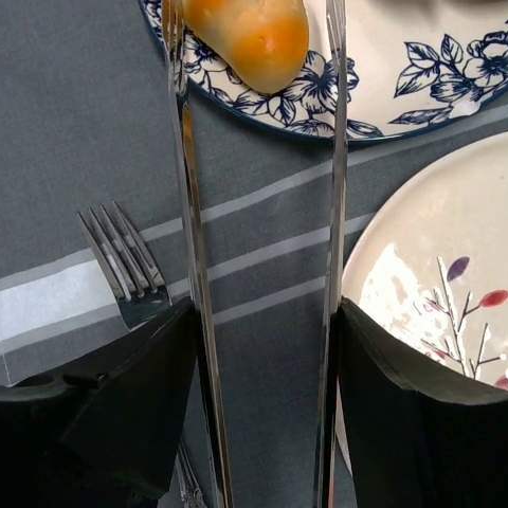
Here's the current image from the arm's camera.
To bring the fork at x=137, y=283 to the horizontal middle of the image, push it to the right.
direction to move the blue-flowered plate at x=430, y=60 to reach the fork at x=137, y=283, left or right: left
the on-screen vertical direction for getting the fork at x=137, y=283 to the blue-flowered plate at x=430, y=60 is up
